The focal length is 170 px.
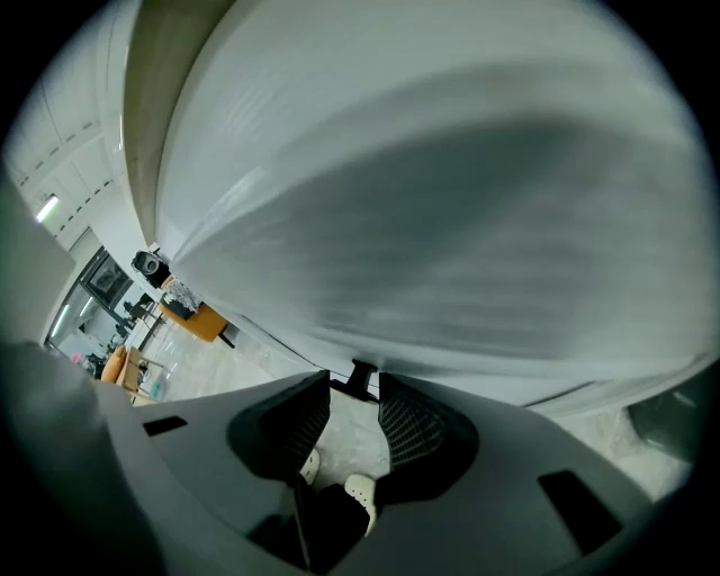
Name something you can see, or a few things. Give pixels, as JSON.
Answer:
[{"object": "black drawer handle", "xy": [362, 381]}]

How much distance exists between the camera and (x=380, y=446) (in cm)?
42.8

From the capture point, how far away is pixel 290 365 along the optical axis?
77.1cm

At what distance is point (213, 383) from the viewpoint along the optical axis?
85.2 cm

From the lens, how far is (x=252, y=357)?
879mm

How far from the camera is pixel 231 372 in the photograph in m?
0.858

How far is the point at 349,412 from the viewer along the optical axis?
1.790 feet

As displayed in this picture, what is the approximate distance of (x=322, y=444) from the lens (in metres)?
0.490
